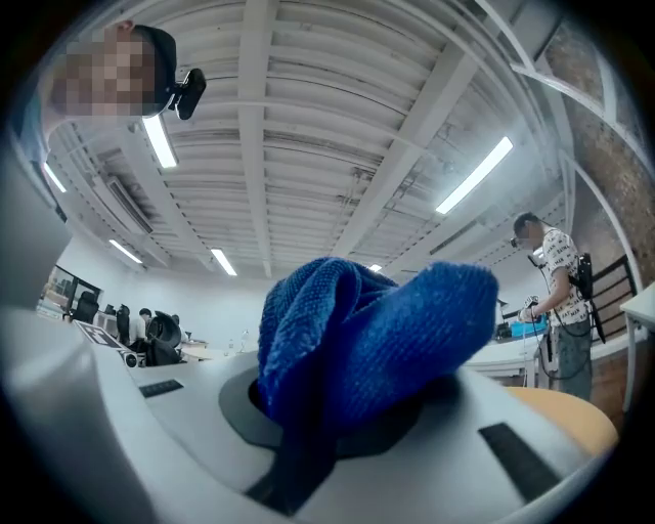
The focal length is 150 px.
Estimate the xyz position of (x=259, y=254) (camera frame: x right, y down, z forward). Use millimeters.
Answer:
(-1588, -145, 3465)

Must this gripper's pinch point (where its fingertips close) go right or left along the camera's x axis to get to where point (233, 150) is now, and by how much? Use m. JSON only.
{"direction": "left", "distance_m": 1.069}

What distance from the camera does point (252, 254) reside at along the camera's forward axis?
345.9 cm

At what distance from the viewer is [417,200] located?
6.907 ft

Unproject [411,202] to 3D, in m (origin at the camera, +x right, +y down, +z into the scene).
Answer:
(1.331, -0.914, 2.151)

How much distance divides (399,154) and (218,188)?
2.359 meters

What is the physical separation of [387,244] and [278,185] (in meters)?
2.387

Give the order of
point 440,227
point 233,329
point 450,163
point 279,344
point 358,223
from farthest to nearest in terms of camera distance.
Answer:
point 233,329 > point 440,227 > point 358,223 > point 450,163 > point 279,344

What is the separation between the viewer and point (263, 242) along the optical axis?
2.671 metres

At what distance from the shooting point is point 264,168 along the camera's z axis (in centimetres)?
164.7

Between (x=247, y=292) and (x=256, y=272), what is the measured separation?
0.548 meters

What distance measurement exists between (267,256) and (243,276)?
3.750 feet

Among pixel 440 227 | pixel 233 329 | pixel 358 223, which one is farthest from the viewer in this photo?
pixel 233 329

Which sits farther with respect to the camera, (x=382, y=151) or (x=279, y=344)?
(x=382, y=151)

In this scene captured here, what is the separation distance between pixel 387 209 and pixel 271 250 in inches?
96.02

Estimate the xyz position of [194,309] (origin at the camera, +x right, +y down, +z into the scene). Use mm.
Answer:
(-3162, 1180, 2945)

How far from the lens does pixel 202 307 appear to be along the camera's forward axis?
9.912 ft

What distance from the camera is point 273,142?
138.2 centimetres

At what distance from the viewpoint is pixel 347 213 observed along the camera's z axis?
2.383 metres

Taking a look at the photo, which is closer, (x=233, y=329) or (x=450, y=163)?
(x=450, y=163)

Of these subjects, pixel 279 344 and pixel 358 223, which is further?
pixel 358 223

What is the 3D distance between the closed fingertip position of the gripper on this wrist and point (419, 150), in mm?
1795

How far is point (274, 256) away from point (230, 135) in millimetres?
2582

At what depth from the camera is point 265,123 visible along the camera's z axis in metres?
1.179

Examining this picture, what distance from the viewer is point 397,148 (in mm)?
1329

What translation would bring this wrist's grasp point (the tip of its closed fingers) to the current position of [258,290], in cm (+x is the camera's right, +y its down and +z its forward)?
(-168.2, 68.1, 348.7)

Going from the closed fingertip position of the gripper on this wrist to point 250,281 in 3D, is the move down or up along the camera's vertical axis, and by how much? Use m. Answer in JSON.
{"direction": "down", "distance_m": 0.486}
